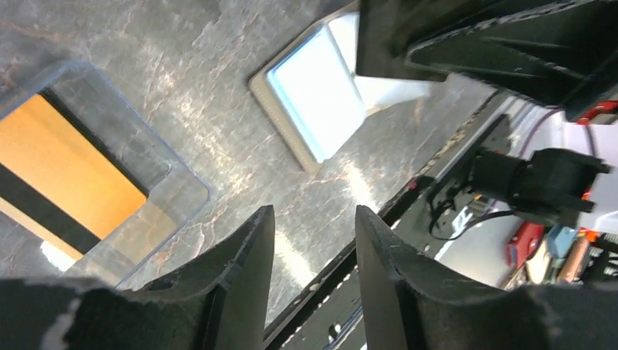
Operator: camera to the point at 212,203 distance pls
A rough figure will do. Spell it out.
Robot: Two hundred seventy-nine millimetres.
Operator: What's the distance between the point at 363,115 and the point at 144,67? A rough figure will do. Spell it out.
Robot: One hundred ninety-two millimetres.
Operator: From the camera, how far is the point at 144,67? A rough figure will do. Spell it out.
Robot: Two hundred twenty-five millimetres.
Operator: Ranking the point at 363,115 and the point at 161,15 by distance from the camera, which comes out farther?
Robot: The point at 363,115.
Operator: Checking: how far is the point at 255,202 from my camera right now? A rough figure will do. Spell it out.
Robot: Three hundred three millimetres.
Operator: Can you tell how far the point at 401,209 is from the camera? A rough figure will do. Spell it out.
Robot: Four hundred thirty-six millimetres.
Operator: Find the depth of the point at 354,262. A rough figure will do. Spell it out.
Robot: Four hundred five millimetres.
